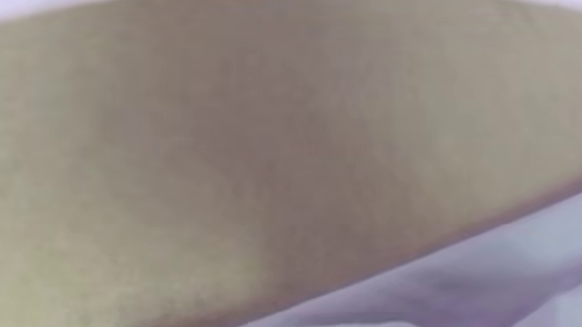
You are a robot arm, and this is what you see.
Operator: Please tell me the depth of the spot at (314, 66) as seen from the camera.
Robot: 22.1 centimeters
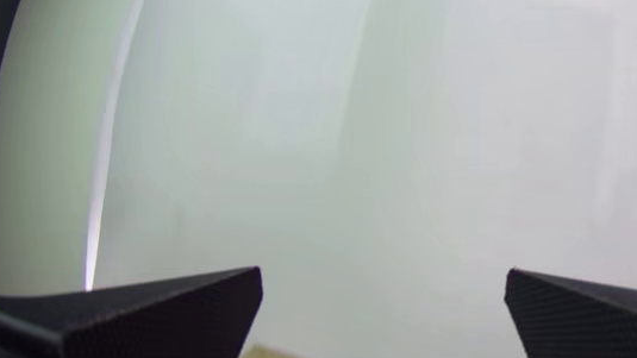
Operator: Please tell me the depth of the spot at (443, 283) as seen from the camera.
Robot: 57.9 centimeters
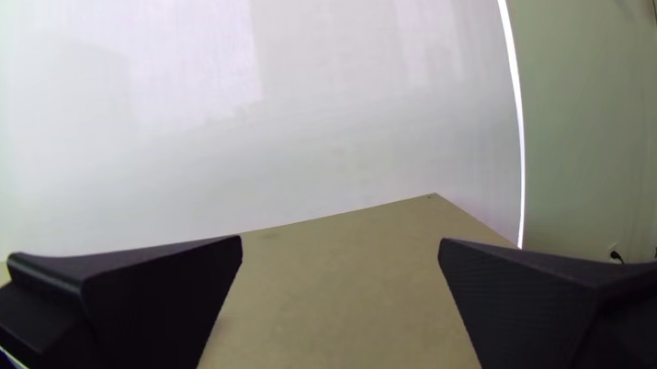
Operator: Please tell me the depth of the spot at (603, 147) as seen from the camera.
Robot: 48.5 centimeters
